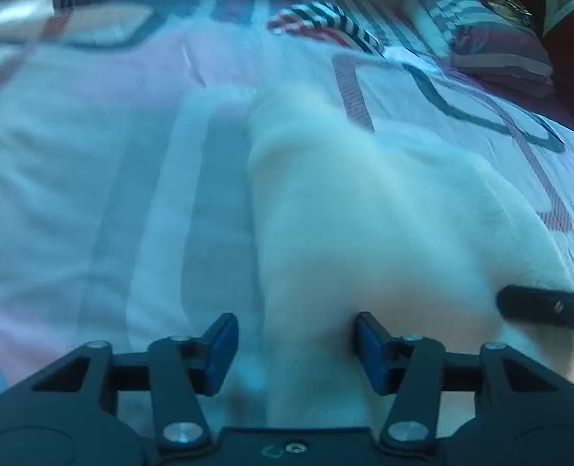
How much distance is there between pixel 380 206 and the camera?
173mm

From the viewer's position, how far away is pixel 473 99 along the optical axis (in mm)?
440

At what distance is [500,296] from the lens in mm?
168

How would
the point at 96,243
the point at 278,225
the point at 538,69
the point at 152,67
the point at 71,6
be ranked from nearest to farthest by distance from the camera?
the point at 278,225 < the point at 96,243 < the point at 152,67 < the point at 538,69 < the point at 71,6

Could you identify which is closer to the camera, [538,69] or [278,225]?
[278,225]

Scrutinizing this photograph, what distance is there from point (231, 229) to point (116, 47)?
0.255m

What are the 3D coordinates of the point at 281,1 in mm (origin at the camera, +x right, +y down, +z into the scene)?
(-29, -928, 1339)

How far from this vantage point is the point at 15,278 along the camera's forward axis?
159 mm

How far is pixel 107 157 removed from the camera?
22.7cm

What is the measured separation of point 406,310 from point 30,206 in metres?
0.209

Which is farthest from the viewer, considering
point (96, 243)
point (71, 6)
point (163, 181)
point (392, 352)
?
point (71, 6)

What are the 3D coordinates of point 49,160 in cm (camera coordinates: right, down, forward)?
(-15.5, -4.7, 21.3)

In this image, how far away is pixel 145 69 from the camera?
0.306m

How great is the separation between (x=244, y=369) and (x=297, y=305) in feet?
0.130

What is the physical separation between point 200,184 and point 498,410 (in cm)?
20.5

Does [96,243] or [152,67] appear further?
[152,67]

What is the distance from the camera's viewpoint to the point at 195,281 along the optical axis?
0.621 ft

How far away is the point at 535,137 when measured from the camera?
420 mm

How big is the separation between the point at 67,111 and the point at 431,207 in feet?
0.853

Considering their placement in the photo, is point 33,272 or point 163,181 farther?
point 163,181

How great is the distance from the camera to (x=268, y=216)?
0.554 ft

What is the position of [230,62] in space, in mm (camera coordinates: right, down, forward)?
(-57, -167, 349)
